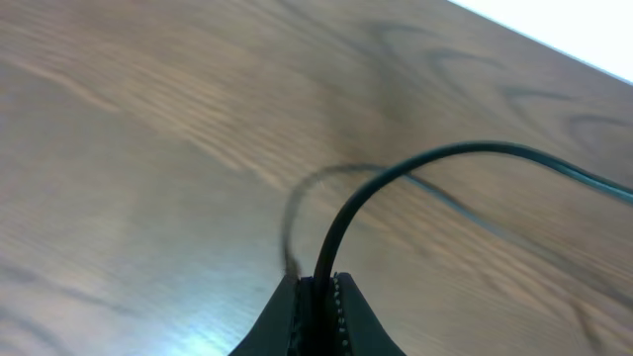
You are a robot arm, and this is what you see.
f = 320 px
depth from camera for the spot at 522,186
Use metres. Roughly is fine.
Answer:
0.40 metres.
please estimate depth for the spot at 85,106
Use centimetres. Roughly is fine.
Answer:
37 centimetres.
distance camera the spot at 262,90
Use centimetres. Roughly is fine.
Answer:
40 centimetres.
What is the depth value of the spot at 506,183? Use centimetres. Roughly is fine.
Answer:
40 centimetres.
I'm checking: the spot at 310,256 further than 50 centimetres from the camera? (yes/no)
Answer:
No.
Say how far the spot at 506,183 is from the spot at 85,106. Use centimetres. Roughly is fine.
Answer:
52 centimetres.
